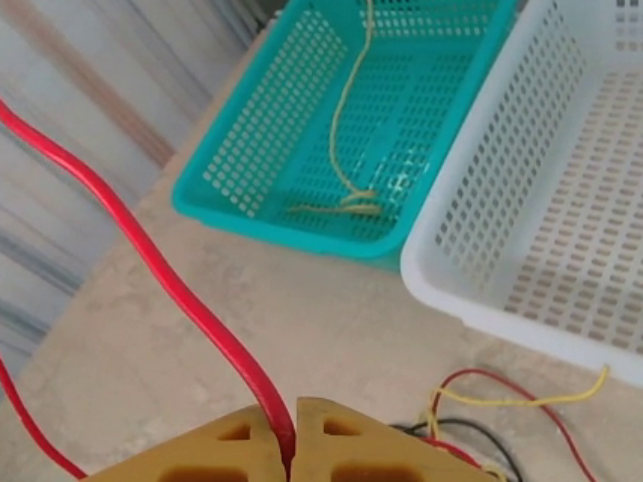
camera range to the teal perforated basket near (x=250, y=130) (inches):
24.8
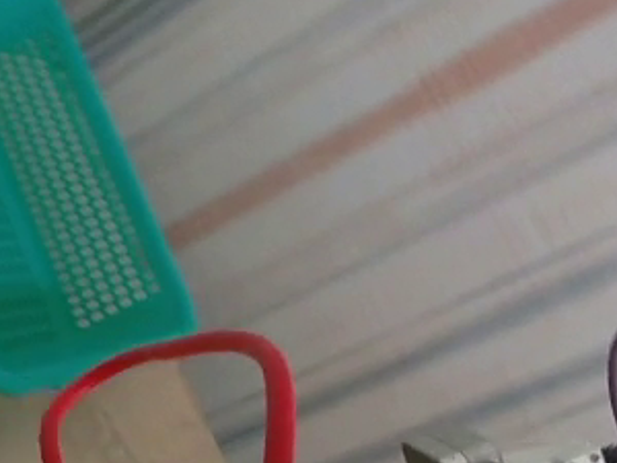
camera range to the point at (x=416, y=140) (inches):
31.6
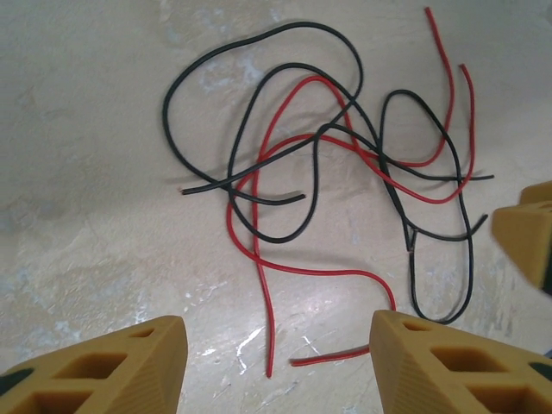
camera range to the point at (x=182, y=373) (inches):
3.6
